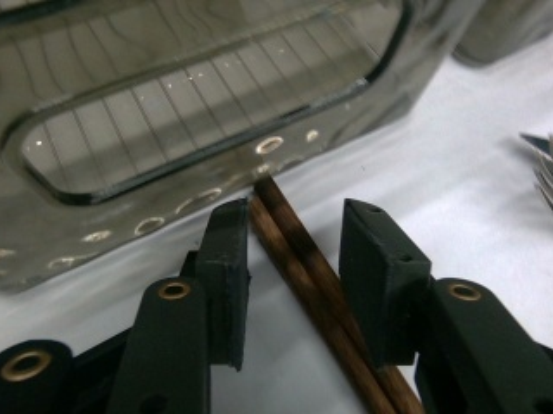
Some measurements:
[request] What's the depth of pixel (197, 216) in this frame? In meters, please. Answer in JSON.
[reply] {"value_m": 0.118}
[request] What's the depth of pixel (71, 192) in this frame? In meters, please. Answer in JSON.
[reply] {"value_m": 0.078}
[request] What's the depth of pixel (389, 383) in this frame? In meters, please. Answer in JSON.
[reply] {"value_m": 0.091}
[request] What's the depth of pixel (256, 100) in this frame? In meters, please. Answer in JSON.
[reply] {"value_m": 0.085}
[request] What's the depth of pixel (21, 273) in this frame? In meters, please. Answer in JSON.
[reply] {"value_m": 0.093}
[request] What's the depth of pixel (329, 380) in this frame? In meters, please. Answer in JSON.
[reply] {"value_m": 0.103}
